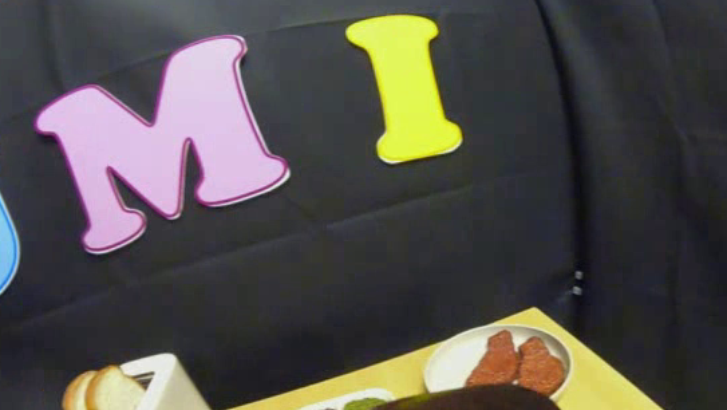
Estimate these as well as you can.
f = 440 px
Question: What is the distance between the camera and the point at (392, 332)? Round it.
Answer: 79 cm

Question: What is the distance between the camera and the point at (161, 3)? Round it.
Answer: 60 cm

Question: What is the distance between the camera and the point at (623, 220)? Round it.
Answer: 78 cm

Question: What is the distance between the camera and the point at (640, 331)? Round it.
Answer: 76 cm

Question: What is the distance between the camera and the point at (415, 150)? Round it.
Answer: 76 cm

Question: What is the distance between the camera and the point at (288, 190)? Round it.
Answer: 70 cm

